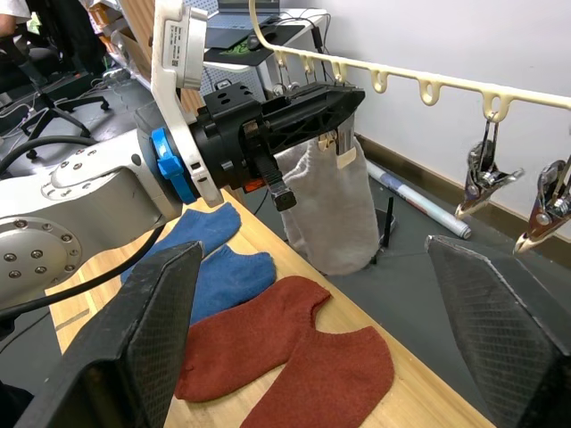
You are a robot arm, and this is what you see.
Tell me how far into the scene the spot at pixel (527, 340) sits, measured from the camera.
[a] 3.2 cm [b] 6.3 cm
[b] 6.3 cm
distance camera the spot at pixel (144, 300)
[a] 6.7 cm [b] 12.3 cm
[a] 6.7 cm
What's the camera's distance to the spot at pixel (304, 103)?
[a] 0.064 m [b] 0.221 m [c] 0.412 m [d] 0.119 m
[b] 0.221 m
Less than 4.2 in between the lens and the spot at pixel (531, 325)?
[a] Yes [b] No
[a] Yes
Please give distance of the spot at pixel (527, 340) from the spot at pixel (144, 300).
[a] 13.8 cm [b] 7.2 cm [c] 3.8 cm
[b] 7.2 cm
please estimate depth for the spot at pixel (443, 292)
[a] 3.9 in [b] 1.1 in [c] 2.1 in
[a] 3.9 in
